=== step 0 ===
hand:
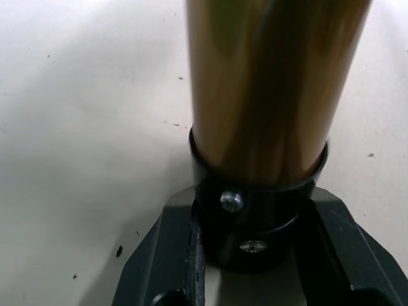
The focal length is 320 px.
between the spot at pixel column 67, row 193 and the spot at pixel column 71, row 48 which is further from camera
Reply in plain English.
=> As for the spot at pixel column 67, row 193 and the spot at pixel column 71, row 48, the farther away is the spot at pixel column 71, row 48.
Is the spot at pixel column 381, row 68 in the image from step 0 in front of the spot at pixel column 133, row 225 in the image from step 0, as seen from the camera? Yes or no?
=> no
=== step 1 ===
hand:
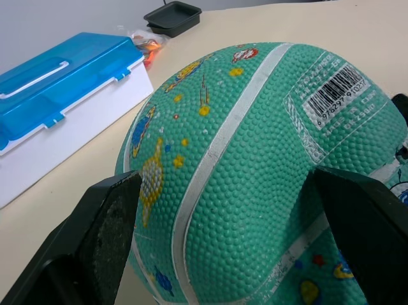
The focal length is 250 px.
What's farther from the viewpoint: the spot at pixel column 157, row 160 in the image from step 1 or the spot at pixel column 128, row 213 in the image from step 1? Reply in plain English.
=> Ranking the spot at pixel column 157, row 160 in the image from step 1 and the spot at pixel column 128, row 213 in the image from step 1 by depth, the farther comes out as the spot at pixel column 157, row 160 in the image from step 1.
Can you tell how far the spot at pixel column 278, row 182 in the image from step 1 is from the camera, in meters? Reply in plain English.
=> As far as I can tell, the spot at pixel column 278, row 182 in the image from step 1 is 0.093 metres from the camera.
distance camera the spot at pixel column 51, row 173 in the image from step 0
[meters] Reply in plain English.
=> The z-distance from the camera to the spot at pixel column 51, row 173 in the image from step 0 is 0.118 metres.
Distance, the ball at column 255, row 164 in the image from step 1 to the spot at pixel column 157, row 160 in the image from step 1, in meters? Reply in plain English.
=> From the ball at column 255, row 164 in the image from step 1 to the spot at pixel column 157, row 160 in the image from step 1 it is 0.040 metres.
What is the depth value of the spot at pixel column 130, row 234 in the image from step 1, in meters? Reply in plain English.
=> Relative to the camera, the spot at pixel column 130, row 234 in the image from step 1 sits at a depth of 0.081 metres.
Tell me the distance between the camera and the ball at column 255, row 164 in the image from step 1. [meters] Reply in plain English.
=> The camera is separated from the ball at column 255, row 164 in the image from step 1 by 0.090 metres.
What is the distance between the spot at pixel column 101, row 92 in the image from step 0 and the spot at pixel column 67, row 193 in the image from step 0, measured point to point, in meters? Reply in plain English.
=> The actual distance between the spot at pixel column 101, row 92 in the image from step 0 and the spot at pixel column 67, row 193 in the image from step 0 is close to 0.056 metres.
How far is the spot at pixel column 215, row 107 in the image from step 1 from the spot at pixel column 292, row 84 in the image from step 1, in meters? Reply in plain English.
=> The actual distance between the spot at pixel column 215, row 107 in the image from step 1 and the spot at pixel column 292, row 84 in the image from step 1 is close to 0.035 metres.
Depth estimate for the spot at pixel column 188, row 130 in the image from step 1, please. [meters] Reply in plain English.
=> The estimated depth of the spot at pixel column 188, row 130 in the image from step 1 from the camera is 0.101 metres.
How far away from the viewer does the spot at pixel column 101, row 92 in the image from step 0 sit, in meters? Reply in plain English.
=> The estimated depth of the spot at pixel column 101, row 92 in the image from step 0 from the camera is 0.148 metres.
